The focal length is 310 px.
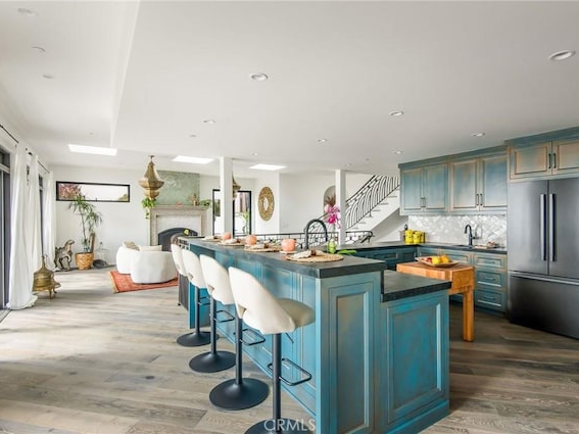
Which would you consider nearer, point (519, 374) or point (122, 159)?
point (519, 374)

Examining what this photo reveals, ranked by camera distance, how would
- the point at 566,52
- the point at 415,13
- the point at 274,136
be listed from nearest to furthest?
the point at 415,13 → the point at 566,52 → the point at 274,136

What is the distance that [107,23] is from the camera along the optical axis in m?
2.25

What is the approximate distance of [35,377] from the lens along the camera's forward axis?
2.80 m

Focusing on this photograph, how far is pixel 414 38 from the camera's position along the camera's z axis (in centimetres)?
179

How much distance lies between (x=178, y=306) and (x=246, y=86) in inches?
146

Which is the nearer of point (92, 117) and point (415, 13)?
point (415, 13)

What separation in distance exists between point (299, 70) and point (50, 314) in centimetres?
487

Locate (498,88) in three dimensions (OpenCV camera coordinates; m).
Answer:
(1.69, -1.03, 2.48)

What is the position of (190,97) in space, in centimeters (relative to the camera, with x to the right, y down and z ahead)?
(-86, -104, 276)

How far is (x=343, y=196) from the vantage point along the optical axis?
7073 mm

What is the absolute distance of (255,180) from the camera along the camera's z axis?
35.4ft

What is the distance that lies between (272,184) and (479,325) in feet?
22.8

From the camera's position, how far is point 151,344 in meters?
3.48

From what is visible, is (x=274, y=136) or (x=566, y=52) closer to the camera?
(x=566, y=52)

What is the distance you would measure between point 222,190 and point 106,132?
2.01m

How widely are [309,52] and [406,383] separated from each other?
7.13 feet

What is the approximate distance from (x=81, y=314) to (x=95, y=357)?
179cm

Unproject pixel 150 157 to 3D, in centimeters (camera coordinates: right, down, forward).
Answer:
(-307, -132, 708)

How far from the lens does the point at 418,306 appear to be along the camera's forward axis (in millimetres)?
2027

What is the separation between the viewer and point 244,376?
9.14 ft

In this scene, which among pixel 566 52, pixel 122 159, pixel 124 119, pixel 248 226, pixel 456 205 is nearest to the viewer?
pixel 566 52

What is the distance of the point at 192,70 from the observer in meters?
2.25
